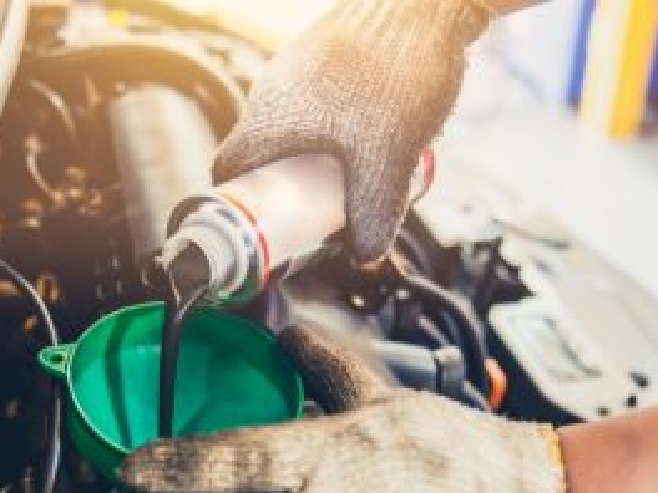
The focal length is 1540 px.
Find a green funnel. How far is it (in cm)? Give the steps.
Location: (205, 379)
Opposite edges: (51, 374), (295, 372)
Size in pixels = √((295 − 51)² + (374 − 372)²) = 244 px
Real size ≈ 11.1 cm
Depth = focal length × real size ÷ size in pixels = 1540 × 11.1 ÷ 244 = 70.1 cm
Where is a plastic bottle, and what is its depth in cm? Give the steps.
Location: (265, 225)
Opposite edges: (165, 267), (429, 153)
Size in pixels = √((429 − 165)² + (267 − 153)²) = 288 px
Real size ≈ 13.6 cm
Depth = focal length × real size ÷ size in pixels = 1540 × 13.6 ÷ 288 = 72.7 cm
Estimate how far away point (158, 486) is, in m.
0.61
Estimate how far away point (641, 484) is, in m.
0.67
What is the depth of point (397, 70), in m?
0.83
